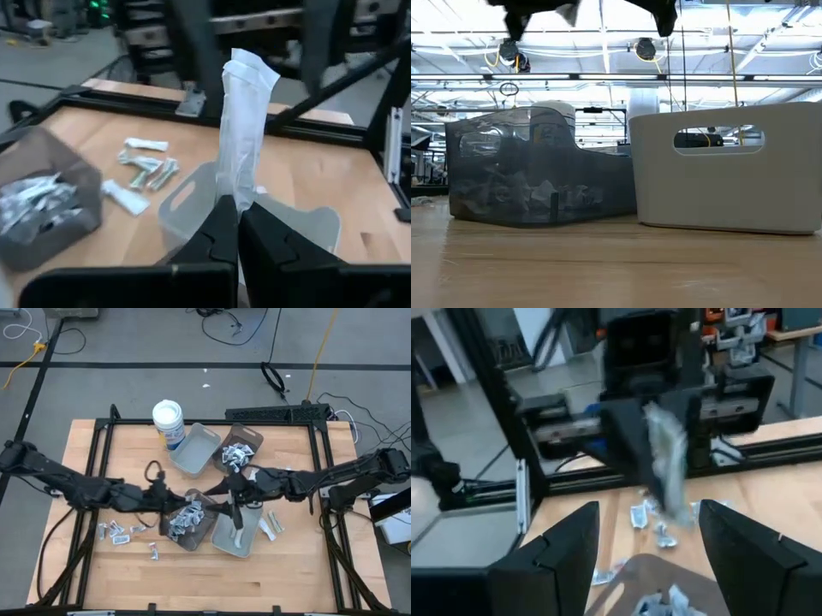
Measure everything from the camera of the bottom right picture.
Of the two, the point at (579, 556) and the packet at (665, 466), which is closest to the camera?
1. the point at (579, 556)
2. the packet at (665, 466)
1
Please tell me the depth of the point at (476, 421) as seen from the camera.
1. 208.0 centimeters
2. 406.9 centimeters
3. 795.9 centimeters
2
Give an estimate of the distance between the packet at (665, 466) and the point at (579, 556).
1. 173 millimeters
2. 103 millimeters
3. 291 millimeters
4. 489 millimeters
2
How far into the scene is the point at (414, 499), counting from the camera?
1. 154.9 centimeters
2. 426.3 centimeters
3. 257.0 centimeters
3
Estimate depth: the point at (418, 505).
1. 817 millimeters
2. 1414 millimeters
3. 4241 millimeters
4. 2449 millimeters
4
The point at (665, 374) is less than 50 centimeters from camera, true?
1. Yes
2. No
1
